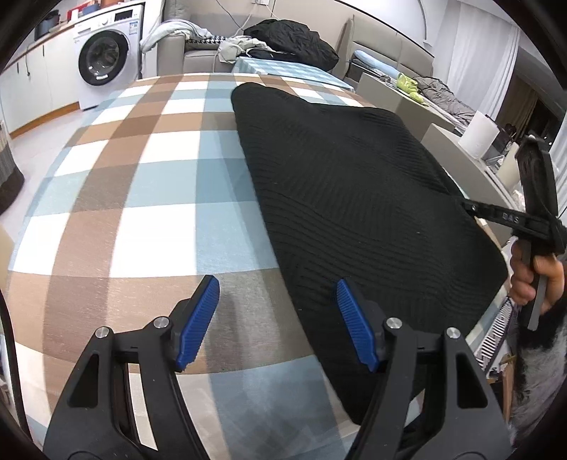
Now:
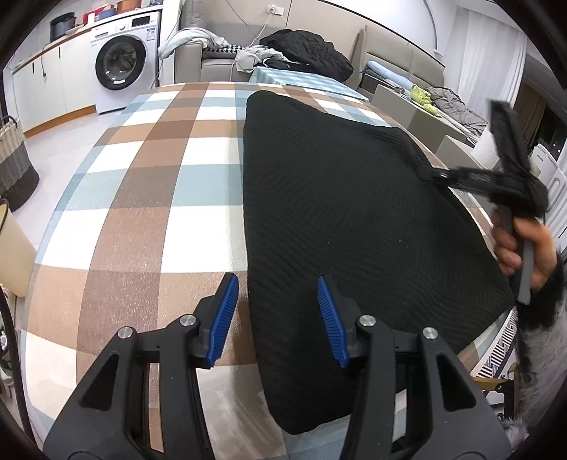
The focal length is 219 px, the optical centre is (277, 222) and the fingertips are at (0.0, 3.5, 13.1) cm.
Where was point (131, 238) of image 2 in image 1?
[89, 242]
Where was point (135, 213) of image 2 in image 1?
[94, 216]
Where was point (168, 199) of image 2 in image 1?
[126, 200]
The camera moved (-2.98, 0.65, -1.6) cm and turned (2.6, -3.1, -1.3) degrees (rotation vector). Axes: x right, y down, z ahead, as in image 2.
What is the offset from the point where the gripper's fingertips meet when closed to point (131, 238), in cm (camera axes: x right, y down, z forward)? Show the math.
In image 1: (89, 242)
Lens distortion: too large to triangulate
Estimated depth ≈ 16.1 cm
Right of the camera ≈ -12.9 cm
Down from the camera ≈ 1.4 cm
Offset = (right, down, depth) - fingertips = (-12.9, 1.4, 16.1) - (0.0, 3.5, 13.1) = (-12.9, -2.1, 3.0) cm
If I closed now, would that point be between the fingertips? no
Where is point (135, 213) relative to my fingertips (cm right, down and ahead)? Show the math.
In image 1: (94, 216)
Lens distortion: too large to triangulate
Estimated depth ≈ 17.9 cm
Right of the camera ≈ -13.7 cm
Down from the camera ≈ -0.9 cm
Offset = (right, down, depth) - fingertips = (-13.7, -0.9, 17.9) - (0.0, 3.5, 13.1) = (-13.7, -4.4, 4.8) cm
If I closed now, would that point be between the fingertips? no
